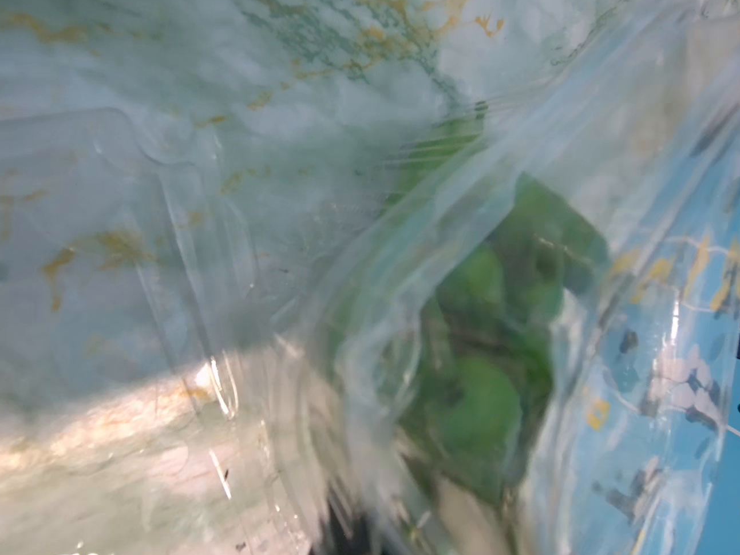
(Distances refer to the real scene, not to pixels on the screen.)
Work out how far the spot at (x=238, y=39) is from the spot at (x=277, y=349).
7.7 cm.

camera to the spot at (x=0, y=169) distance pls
6.7 cm.

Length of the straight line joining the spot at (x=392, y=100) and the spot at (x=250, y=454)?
11.2 cm.

